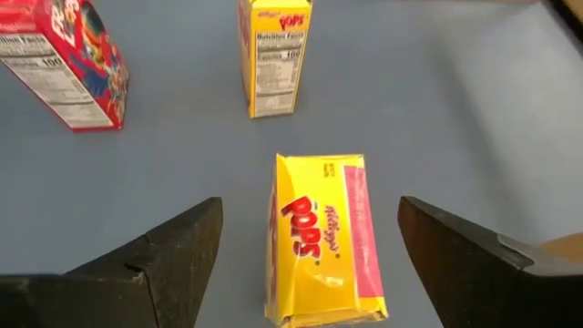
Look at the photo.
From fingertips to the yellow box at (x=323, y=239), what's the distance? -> About 17 millimetres from the yellow box at (x=323, y=239).
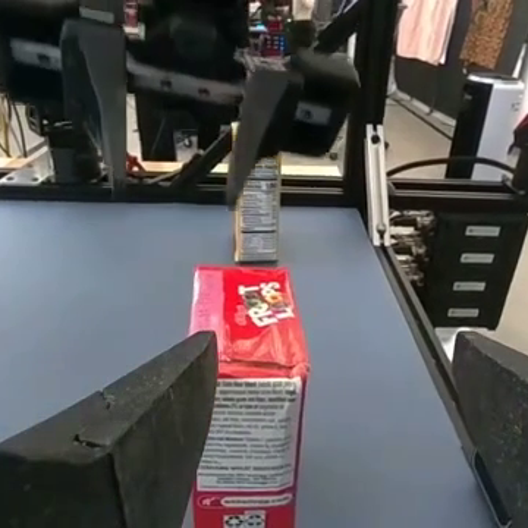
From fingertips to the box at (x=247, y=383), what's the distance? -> About 55 millimetres from the box at (x=247, y=383).
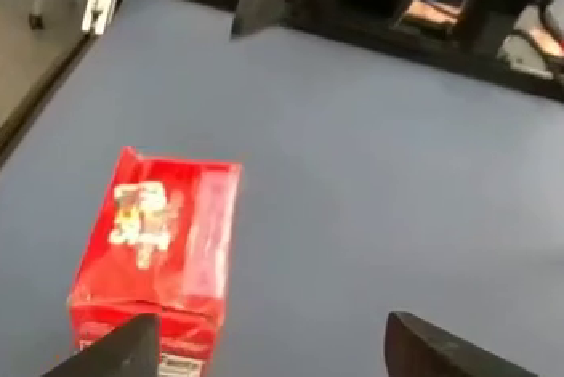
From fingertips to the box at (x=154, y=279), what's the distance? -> About 51 millimetres from the box at (x=154, y=279).
